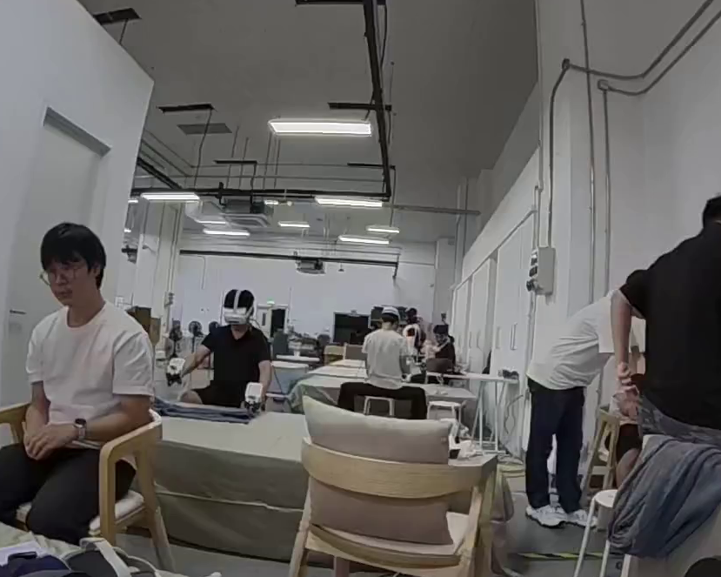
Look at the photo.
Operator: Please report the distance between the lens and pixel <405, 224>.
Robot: 324.8 in
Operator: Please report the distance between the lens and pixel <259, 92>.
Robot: 328.2 in
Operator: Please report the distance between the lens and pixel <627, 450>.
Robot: 91.6 in
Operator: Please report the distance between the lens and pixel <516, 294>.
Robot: 199.4 in
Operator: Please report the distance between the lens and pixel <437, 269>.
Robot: 318.7 in
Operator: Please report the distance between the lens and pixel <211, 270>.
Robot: 331.0 in
